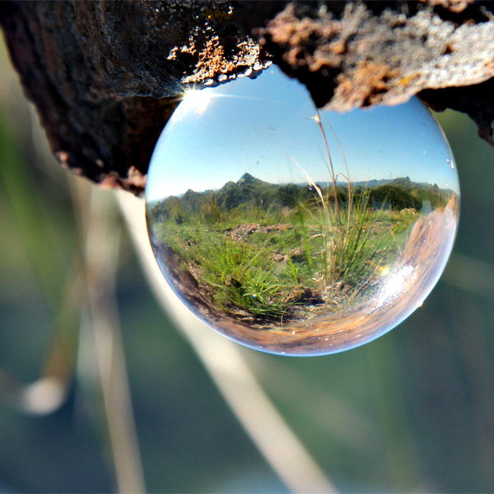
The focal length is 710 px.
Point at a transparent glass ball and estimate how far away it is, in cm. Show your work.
Location: (300, 215)
Opposite edges: (147, 190), (453, 238)
Size in pixels = √((453 − 147)² + (238 − 190)²) = 310 px
Physical size ≈ 5.9 cm
Depth = focal length × physical size ÷ size in pixels = 710 × 5.9 ÷ 310 = 13.5 cm
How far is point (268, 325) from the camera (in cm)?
14.3
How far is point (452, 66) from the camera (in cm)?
11.2
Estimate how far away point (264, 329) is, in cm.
14.4
